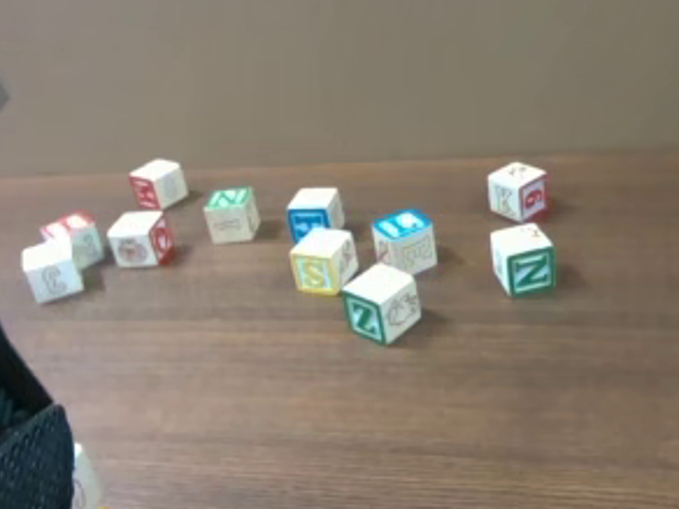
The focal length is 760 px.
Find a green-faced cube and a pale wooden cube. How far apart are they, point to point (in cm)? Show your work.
Green-faced cube: pixel (229, 205), depth ≈ 54.2 cm
Pale wooden cube: pixel (322, 259), depth ≈ 46.4 cm
Offset across the image ≈ 8.4 cm
Depth offset = 54.2 - 46.4 = 7.8 cm
Total distance = sqrt(offset across the image^2 + depth offset^2) = sqrt(8.4^2 + 7.8^2) = 11.5 cm
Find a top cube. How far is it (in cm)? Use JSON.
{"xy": [156, 182], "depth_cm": 60.8}
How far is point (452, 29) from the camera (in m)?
0.606
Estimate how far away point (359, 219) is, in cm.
56.4
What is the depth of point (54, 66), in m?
0.675
